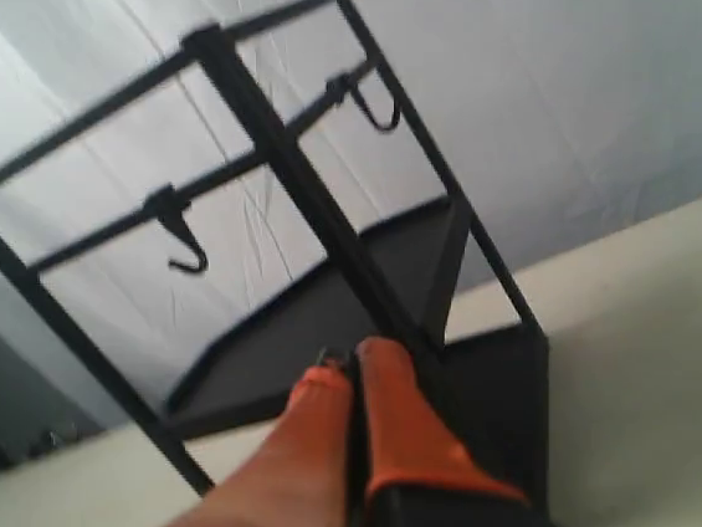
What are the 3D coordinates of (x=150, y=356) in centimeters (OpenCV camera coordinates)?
(-34.1, 15.7, 106.9)

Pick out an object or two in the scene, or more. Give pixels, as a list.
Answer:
- rack (341, 290)

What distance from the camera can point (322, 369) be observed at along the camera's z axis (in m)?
0.102

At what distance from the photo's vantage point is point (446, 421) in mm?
364

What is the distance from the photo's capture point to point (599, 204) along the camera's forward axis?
2.373ft

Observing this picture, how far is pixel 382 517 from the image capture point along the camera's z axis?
68 mm

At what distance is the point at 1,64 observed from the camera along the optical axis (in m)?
0.827

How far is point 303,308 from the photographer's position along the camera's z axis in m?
0.497

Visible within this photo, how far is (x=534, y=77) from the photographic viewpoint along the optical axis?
0.668 meters

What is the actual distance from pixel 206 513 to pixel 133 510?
0.774m

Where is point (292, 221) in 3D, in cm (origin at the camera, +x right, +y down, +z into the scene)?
(-7.9, -5.6, 82.2)

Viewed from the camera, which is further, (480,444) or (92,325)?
(92,325)

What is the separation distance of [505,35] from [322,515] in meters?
0.670

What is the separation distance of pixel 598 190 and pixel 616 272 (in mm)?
149

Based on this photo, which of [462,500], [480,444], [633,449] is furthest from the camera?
[633,449]

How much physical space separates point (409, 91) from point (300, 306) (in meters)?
0.332

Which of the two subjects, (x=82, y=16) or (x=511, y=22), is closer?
(x=511, y=22)

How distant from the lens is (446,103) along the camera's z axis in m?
0.706
